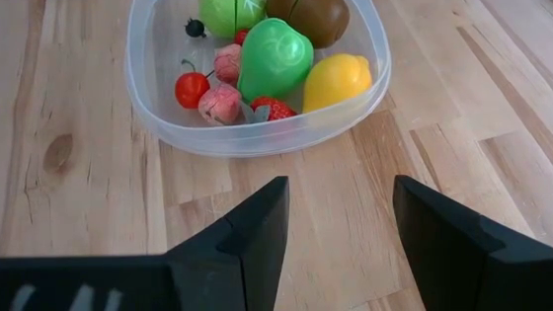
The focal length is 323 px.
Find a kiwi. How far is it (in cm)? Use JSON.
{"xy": [309, 7], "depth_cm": 23.0}
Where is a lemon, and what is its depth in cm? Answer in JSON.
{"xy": [337, 80], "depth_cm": 21.4}
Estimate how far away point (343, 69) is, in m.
0.213
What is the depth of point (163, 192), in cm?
20.7
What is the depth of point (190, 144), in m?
0.203
